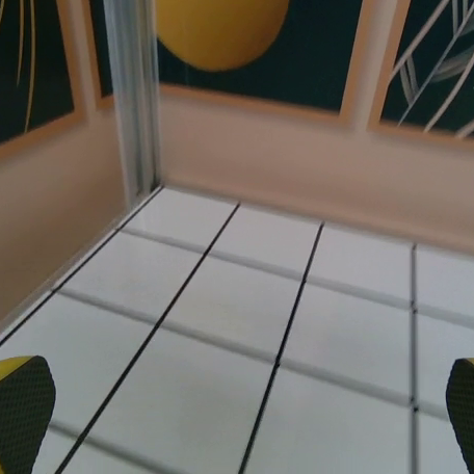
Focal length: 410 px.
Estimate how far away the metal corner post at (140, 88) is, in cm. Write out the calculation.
True size ≈ 5.3 cm
Opposite edges: (114, 92), (158, 87)
Apparent size = √((158 − 114)² + (92 − 87)²) = 44 px
Depth = focal length × true size / apparent size = 410 × 5.3 / 44 = 49.4 cm
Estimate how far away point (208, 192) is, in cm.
52.6
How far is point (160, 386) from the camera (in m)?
0.288
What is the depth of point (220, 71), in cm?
45.5
